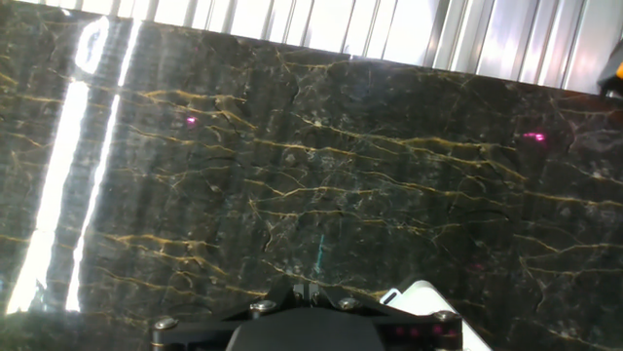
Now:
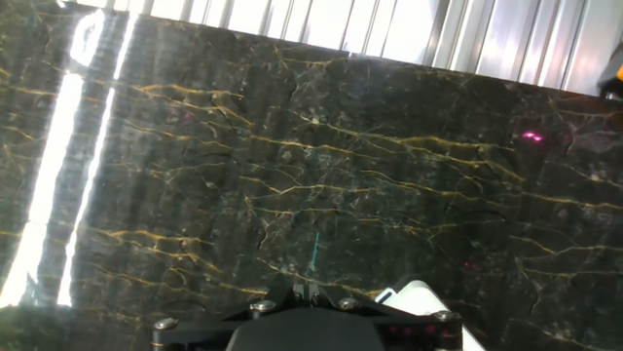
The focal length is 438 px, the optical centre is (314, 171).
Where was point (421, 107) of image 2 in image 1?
[422, 108]
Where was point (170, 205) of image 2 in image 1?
[176, 209]
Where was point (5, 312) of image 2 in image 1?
[14, 318]
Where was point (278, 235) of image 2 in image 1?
[283, 237]
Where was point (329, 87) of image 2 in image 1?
[331, 89]
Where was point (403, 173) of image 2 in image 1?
[405, 173]
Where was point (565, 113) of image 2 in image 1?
[566, 112]
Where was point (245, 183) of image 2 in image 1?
[249, 186]
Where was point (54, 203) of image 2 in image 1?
[62, 208]
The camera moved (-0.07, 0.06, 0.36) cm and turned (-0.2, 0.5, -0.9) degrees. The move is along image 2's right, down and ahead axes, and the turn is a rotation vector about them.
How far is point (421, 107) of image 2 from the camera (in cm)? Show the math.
In image 1: (422, 108)
Lens distortion: small
With the camera's turn undone = (422, 108) rotated by (0.2, -0.5, 0.9) degrees = (419, 108)
Shift in x = 419 - 421 = -2 px, too small to triangulate
Depth ≈ 40.3 cm
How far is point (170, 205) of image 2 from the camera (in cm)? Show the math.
In image 1: (176, 209)
Lens distortion: small
With the camera's turn undone = (176, 209) rotated by (0.2, -0.5, 0.9) degrees = (171, 205)
Shift in x = 171 - 170 = 1 px, too small to triangulate
Depth ≈ 42.2 cm
